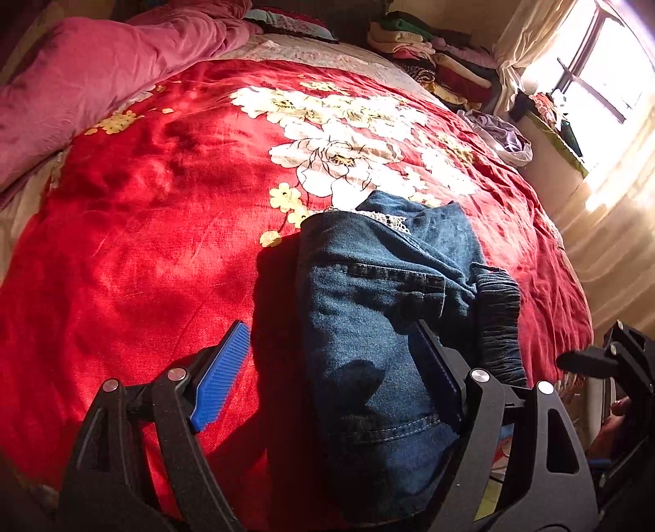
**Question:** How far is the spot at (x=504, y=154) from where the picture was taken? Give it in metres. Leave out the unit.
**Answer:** 1.120

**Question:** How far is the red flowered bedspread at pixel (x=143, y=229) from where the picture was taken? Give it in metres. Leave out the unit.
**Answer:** 0.155

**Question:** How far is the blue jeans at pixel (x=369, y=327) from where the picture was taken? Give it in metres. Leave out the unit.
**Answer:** 0.128

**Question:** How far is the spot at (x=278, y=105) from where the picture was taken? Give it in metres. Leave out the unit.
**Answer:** 0.289

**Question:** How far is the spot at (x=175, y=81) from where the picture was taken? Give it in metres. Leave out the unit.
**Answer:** 0.323

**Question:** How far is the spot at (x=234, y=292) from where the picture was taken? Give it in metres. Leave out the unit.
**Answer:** 0.150

